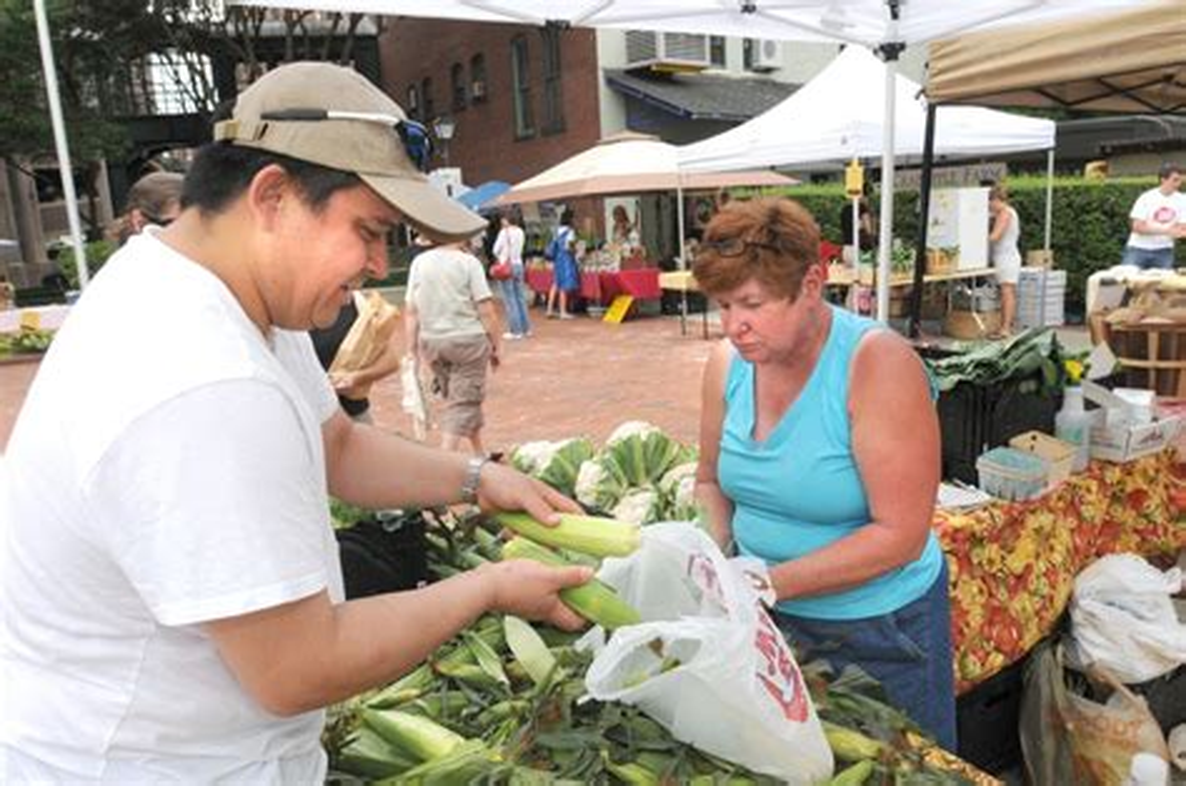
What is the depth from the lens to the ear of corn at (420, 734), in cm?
162.4
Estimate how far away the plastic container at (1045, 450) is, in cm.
361.1
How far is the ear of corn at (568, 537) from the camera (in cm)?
182.1
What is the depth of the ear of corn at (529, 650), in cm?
179.8
